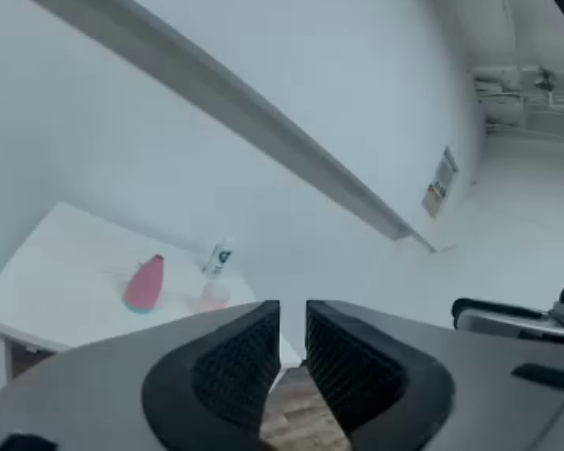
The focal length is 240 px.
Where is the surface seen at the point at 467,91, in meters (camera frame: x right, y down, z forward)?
(1.672, -1.147, 1.565)

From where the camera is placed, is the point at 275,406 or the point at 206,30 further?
the point at 275,406

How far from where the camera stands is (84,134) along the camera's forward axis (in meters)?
0.697

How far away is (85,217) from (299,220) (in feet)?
3.292

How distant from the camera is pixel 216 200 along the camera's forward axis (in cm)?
105.3

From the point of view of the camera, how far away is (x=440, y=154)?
5.294ft

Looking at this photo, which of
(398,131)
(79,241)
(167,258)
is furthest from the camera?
(398,131)

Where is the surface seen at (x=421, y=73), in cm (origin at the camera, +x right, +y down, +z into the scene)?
(91.9, -97.3, 120.3)

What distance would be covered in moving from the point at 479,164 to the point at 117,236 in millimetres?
3139

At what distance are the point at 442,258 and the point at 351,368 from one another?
8.525 feet

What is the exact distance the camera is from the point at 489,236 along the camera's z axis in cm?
184.8

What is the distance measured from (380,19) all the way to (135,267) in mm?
1597

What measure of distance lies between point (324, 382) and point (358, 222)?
157.6cm

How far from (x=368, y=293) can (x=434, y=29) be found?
2149 mm

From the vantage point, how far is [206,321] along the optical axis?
0.098 meters

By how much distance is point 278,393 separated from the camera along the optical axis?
1.515m

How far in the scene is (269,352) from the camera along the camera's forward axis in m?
0.109

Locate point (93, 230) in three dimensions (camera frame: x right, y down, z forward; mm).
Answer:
(-650, 36, 710)

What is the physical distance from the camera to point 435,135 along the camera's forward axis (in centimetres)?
150.0

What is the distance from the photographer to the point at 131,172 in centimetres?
83.5

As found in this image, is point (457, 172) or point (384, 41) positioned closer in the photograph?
point (384, 41)

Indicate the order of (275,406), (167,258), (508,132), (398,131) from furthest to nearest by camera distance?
1. (508,132)
2. (275,406)
3. (398,131)
4. (167,258)

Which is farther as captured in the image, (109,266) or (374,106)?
(374,106)
